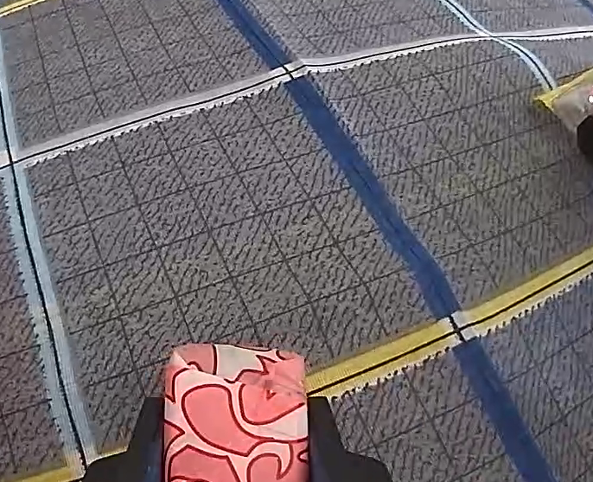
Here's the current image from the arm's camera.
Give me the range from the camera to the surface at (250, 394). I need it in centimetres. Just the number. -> 10.5
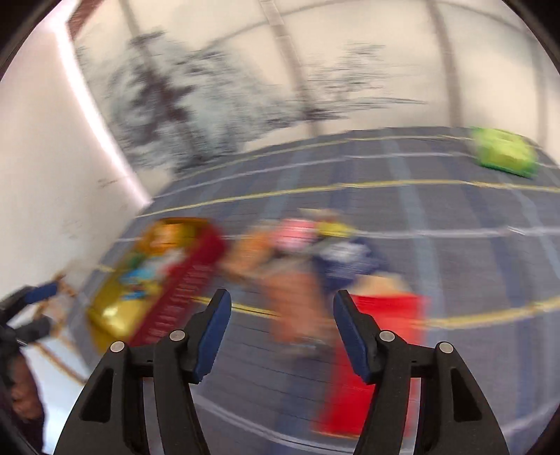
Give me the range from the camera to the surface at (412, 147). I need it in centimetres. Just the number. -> 35.7
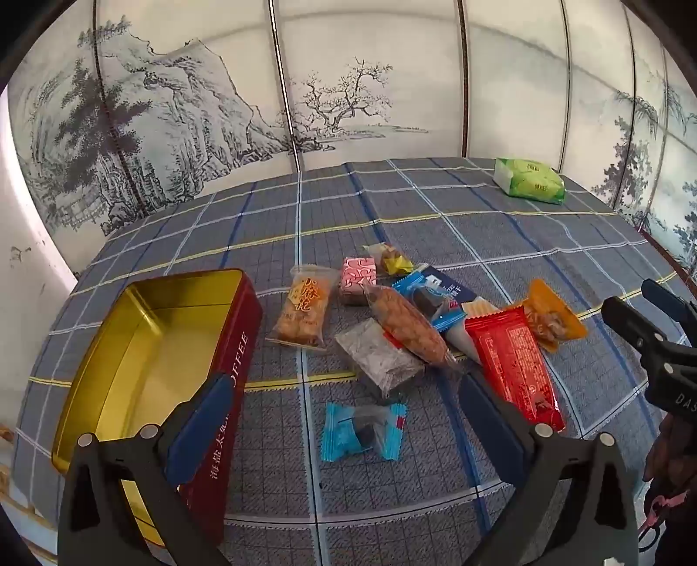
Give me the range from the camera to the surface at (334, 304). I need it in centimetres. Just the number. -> 25.6
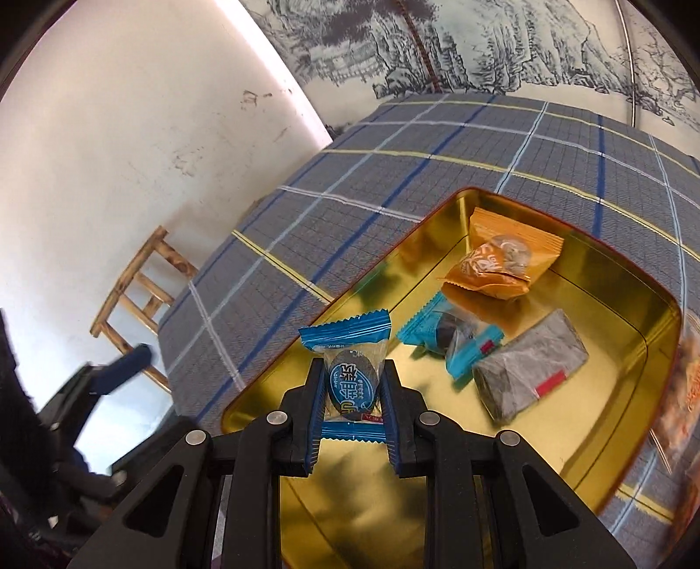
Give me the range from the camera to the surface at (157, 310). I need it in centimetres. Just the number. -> 65.6
